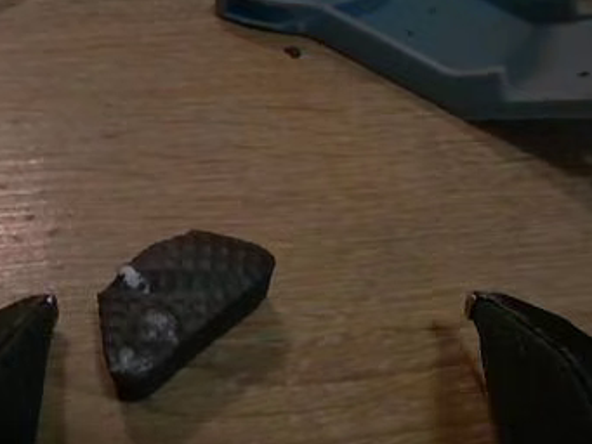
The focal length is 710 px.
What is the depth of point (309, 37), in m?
0.158
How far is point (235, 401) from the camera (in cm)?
10.7
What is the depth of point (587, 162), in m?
0.143
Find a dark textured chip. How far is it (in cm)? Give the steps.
Pixel: (181, 306)
Opposite edges: (103, 357), (245, 242)
Size in pixels = sqrt((245 - 103)**2 + (357 - 242)**2) = 183 px
Actual size ~ 2.8 cm
Depth = focal length * actual size / size in pixels = 710 * 2.8 / 183 = 10.9 cm
